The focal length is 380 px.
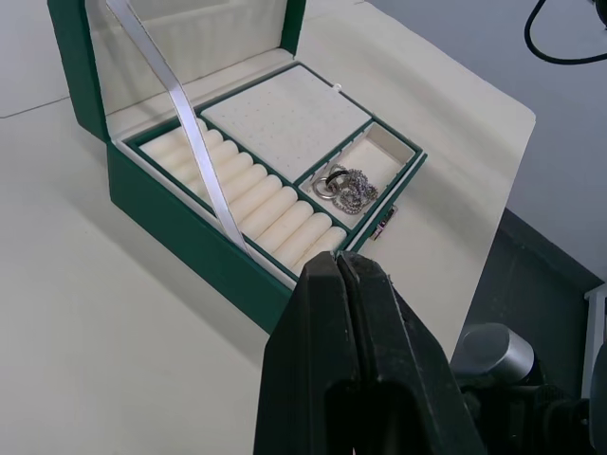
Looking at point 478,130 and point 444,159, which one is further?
point 478,130

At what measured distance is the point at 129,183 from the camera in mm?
255

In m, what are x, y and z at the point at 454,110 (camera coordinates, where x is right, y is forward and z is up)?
(0.232, 0.573, 0.177)

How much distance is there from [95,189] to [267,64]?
0.196 meters

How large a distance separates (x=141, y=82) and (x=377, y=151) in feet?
0.694

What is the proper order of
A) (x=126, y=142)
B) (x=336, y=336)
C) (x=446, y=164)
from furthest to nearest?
(x=446, y=164), (x=126, y=142), (x=336, y=336)

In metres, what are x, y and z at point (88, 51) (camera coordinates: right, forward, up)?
(-0.120, 0.206, 0.097)

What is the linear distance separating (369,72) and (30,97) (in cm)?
41.2

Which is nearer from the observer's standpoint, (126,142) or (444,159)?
(126,142)

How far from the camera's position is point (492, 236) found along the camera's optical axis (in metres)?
0.420

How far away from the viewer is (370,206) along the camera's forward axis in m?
0.294

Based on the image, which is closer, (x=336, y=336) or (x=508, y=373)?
(x=336, y=336)

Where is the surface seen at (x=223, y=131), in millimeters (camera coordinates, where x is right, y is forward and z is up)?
(-62, 287, 72)

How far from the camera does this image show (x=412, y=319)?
6.9 centimetres

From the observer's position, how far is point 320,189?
0.297 metres

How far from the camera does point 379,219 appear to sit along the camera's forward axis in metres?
0.284

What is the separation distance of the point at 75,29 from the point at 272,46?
217 mm

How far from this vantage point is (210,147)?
0.272m

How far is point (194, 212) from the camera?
0.769ft

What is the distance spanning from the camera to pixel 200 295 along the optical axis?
26.1 cm

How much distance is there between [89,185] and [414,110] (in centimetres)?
42.2

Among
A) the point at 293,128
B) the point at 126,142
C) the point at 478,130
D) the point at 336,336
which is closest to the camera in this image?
the point at 336,336

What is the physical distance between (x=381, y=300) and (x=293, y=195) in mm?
207
